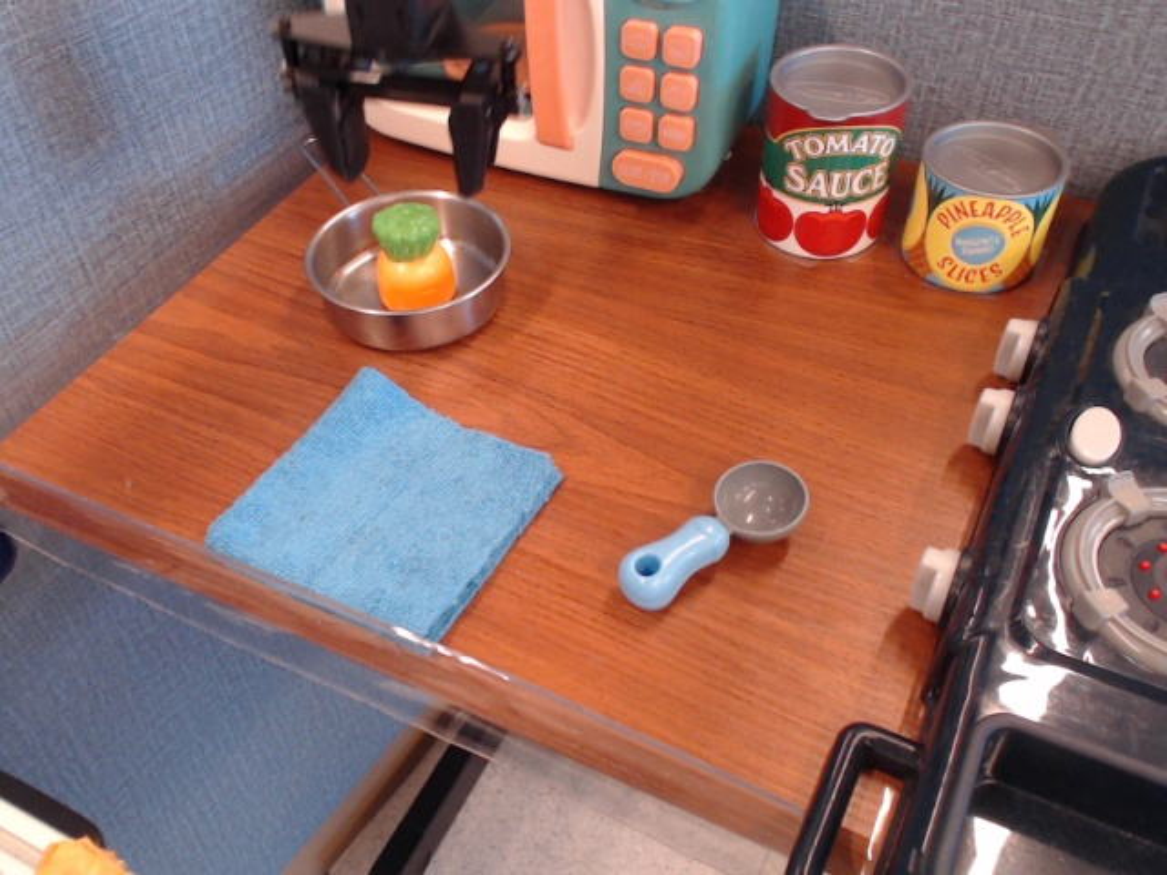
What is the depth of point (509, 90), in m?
0.443
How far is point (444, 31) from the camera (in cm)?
43.9
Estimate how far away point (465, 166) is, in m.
0.462
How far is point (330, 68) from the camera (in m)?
0.456
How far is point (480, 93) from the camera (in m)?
0.437
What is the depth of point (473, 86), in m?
0.439
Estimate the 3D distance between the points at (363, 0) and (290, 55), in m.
0.052
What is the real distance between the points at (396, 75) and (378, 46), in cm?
2.3
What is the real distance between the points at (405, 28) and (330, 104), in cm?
5.1
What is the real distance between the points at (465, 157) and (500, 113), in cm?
2.3
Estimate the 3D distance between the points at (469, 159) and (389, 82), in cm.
4.4
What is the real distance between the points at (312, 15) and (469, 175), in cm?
8.8
